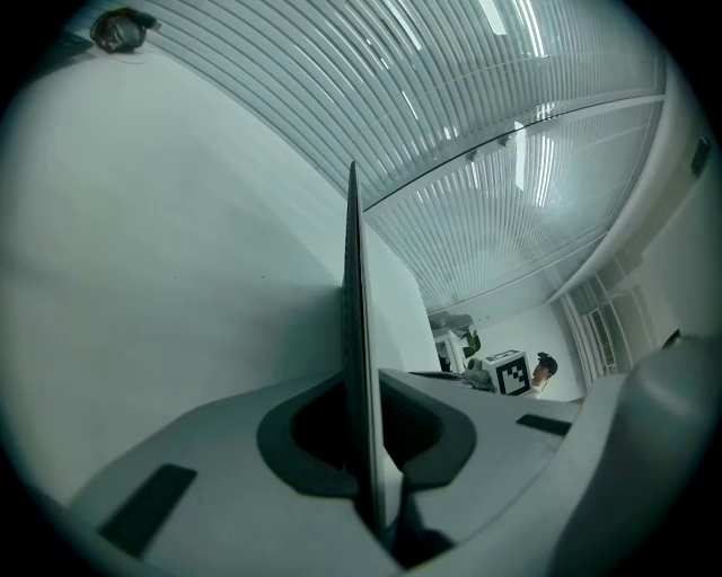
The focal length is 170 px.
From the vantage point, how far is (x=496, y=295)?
1.409 m

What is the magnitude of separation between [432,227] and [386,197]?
0.227 meters

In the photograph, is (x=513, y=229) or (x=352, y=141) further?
(x=513, y=229)

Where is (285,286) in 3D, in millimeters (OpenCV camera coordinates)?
(-77, -2, 164)

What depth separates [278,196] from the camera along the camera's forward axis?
0.642 feet

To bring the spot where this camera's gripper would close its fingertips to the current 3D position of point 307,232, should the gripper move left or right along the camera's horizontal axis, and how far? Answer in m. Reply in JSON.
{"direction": "left", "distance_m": 0.083}

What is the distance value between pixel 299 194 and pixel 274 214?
7.7 cm

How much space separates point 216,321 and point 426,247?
671 millimetres

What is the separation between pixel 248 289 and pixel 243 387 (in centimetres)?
7.8

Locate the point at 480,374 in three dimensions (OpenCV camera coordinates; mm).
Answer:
(177, 130, 209)

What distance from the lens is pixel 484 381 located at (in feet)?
0.633

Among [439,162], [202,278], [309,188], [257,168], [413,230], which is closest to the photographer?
[202,278]

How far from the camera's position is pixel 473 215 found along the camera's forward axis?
1.719 feet

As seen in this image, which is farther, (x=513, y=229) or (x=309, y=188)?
(x=513, y=229)

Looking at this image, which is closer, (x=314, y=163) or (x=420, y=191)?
(x=314, y=163)

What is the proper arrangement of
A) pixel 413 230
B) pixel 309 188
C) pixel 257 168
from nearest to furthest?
pixel 257 168 → pixel 309 188 → pixel 413 230

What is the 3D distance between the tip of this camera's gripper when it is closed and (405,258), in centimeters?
61.0

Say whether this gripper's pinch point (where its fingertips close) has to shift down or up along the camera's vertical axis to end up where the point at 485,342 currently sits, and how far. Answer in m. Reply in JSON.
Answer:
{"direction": "down", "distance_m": 0.921}

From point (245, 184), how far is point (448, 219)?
0.576 m

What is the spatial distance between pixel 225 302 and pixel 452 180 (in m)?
0.554

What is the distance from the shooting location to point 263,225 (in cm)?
16.4

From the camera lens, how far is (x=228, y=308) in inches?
4.31

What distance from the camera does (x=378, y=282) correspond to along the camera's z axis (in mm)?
395

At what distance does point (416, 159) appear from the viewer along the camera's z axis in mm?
337

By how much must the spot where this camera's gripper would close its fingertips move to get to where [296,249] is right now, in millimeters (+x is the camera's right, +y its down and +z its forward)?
(-87, -100, 84)

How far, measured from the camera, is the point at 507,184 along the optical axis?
0.410 meters

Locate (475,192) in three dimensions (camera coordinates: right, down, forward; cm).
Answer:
(35.6, -30.3, 43.4)
